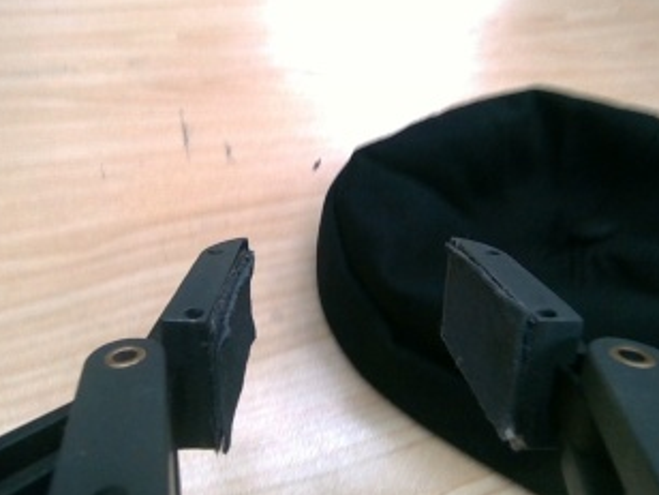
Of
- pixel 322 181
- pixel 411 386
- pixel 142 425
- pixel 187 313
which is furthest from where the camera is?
pixel 322 181

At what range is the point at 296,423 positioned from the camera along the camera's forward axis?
16.5 cm

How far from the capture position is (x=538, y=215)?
0.728 feet

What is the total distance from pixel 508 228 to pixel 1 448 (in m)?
0.20

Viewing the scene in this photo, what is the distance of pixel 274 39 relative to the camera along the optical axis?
32.0 centimetres

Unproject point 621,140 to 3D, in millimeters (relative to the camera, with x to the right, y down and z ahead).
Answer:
(131, -48, 216)

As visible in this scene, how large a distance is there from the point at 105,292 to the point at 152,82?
0.482 ft

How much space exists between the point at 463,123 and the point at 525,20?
0.25m

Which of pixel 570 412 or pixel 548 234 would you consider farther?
pixel 548 234

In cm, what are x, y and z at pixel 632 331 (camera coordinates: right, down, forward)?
(11.0, 3.0, 17.4)

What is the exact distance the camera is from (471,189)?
214 millimetres

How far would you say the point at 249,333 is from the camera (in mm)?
97

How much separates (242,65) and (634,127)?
21.7cm

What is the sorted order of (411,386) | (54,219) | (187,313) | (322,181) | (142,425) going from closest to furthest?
(142,425), (187,313), (411,386), (54,219), (322,181)

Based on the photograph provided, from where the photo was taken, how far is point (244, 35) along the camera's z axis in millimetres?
318

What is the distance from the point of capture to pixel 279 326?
18.7 centimetres

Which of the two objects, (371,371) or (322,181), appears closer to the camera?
(371,371)

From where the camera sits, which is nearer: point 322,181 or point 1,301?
point 1,301

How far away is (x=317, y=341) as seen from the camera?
186 mm

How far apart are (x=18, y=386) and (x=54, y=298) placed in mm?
36

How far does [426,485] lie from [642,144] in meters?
0.17

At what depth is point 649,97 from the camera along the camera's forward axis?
0.34 metres

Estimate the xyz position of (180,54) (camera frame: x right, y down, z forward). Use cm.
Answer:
(-9.6, -12.4, 29.3)
